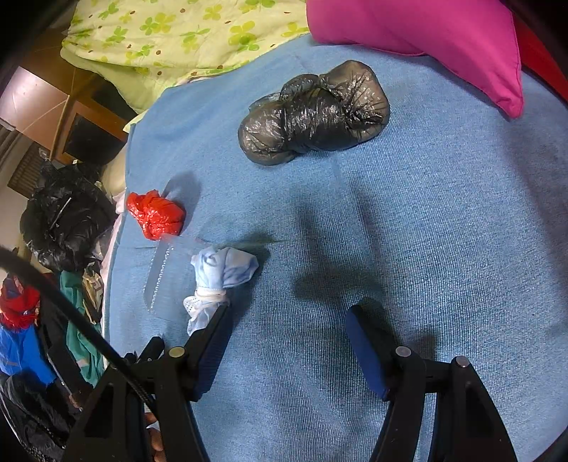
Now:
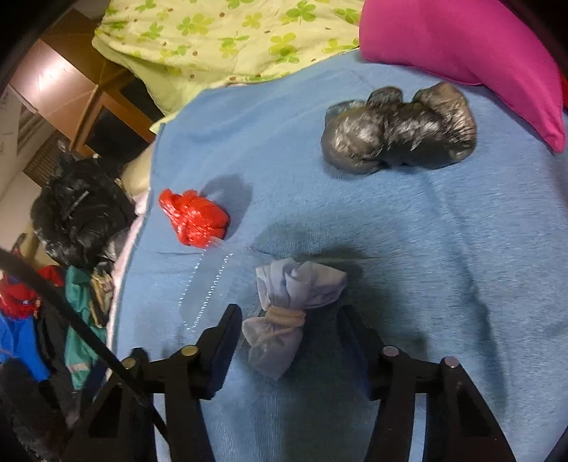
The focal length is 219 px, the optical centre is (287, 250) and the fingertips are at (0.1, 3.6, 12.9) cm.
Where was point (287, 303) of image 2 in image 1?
[207, 283]
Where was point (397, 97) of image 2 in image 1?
[310, 84]
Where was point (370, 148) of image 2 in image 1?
[274, 141]
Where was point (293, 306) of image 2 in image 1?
[211, 286]
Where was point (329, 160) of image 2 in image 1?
[247, 155]
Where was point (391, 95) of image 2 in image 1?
[303, 83]
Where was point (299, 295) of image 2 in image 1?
[214, 276]
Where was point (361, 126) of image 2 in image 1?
[263, 123]
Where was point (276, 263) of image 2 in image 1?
[200, 251]
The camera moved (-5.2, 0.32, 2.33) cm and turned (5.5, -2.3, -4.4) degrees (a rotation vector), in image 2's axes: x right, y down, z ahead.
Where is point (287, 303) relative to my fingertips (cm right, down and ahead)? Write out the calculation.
In image 1: (207, 283)
Lens distortion: small
With the camera's turn undone = (207, 283) rotated by (-5.5, 2.3, 4.4) degrees = (212, 298)
Shift in x = 212 − 287 = -75 px
Pixels from centre = 212 − 287 = -75 px
Depth = (focal length × move right − pixels from centre × move ahead) / shift = (219 × (-5.2) − (-75) × 2.33) / (-75) = (-1138.8 − (-174.75)) / (-75) = -964.05 / (-75) = 12.9 cm
Right of the camera = (x − centre x) × depth / focal length = (287 − 287) × 12.9 / 219 = 0.0 cm
Down from the camera = (y − centre y) × depth / focal length = (303 − 250) × 12.9 / 219 = 3.1 cm
From the fingertips = (right, down, depth) − fingertips = (0.0, 3.1, 12.9) − (0.1, 3.6, 12.9) = (-0.1, -0.5, 0.0) cm
Would the fingertips close on that exact spot? yes
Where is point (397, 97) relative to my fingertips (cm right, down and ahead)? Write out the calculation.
In image 1: (310, 84)
Lens distortion: too large to triangulate
Estimated depth ≈ 11.8 cm
Right of the camera ≈ 8.2 cm
Down from the camera ≈ -11.4 cm
From the fingertips = (right, down, depth) − fingertips = (8.2, -11.4, 11.8) − (0.1, 3.6, 12.9) = (8.1, -15.0, -1.1) cm
Would the fingertips close on that exact spot? no
